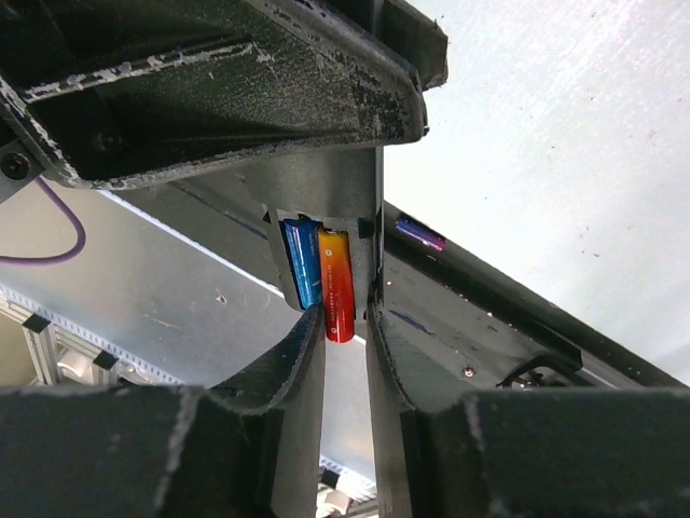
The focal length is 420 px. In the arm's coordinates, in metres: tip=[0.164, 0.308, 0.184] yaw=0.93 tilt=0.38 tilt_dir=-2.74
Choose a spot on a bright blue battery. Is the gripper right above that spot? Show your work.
Bright blue battery: at (300, 232)
Where the gripper would land: (346, 309)
Gap right in the image ≈ -0.011 m
Gap up in the image ≈ 0.035 m
Image right, in the arm's axes = (cos(yaw), sin(yaw)) = (cos(0.93), sin(0.93)) = (0.598, 0.802)
Image up, in the arm's axes = (-sin(yaw), cos(yaw)) = (-0.802, 0.598)
Move = gap right * image right + gap up * image up = -0.011 * (0.598, 0.802) + 0.035 * (-0.802, 0.598) = (-0.035, 0.012) m
New position = tip + move = (0.164, 0.308) + (-0.035, 0.012) = (0.129, 0.320) m
Distance to move = sqrt((-0.035)^2 + 0.012^2) = 0.037 m
Lined up (within 0.02 m)? 0.037 >= 0.02, so no
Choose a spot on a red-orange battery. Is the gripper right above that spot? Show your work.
Red-orange battery: at (334, 245)
Where the gripper would land: (346, 309)
Gap right in the image ≈ -0.001 m
Gap up in the image ≈ 0.032 m
Image right, in the arm's axes = (cos(yaw), sin(yaw)) = (cos(0.93), sin(0.93)) = (0.598, 0.802)
Image up, in the arm's axes = (-sin(yaw), cos(yaw)) = (-0.802, 0.598)
Move = gap right * image right + gap up * image up = -0.001 * (0.598, 0.802) + 0.032 * (-0.802, 0.598) = (-0.026, 0.018) m
New position = tip + move = (0.164, 0.308) + (-0.026, 0.018) = (0.138, 0.326) m
Distance to move = sqrt((-0.026)^2 + 0.018^2) = 0.032 m
Lined up (within 0.02 m)? 0.032 >= 0.02, so no
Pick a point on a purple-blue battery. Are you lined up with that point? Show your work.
Purple-blue battery: at (413, 229)
Where the gripper would land: (346, 309)
Gap right in the image ≈ -0.007 m (measured parallel to the ground, though from here the point appears right of the landing spot)
Gap up in the image ≈ -0.090 m (measured parallel to the ground, though from here the point appears above the landing spot)
Image right, in the arm's axes = (cos(yaw), sin(yaw)) = (cos(0.93), sin(0.93)) = (0.598, 0.802)
Image up, in the arm's axes = (-sin(yaw), cos(yaw)) = (-0.802, 0.598)
Move = gap right * image right + gap up * image up = -0.007 * (0.598, 0.802) + (-0.090) * (-0.802, 0.598) = (0.068, -0.059) m
New position = tip + move = (0.164, 0.308) + (0.068, -0.059) = (0.232, 0.249) m
Distance to move = sqrt(0.068^2 + (-0.059)^2) = 0.090 m
Lined up (within 0.02 m)? 0.090 >= 0.02, so no
